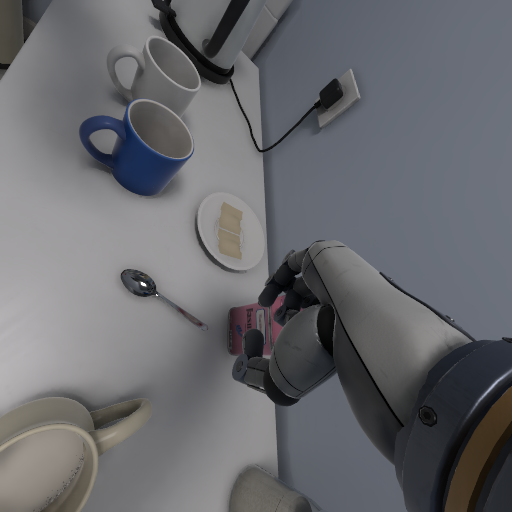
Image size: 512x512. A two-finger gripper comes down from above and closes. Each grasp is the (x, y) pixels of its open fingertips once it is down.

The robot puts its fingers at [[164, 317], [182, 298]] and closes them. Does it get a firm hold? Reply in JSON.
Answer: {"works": true}

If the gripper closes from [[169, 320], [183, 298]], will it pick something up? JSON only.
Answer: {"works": true}

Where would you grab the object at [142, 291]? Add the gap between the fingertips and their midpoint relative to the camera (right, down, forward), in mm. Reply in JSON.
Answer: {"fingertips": [[154, 308], [168, 291]], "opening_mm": 29, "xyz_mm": [-125, 57, 294]}

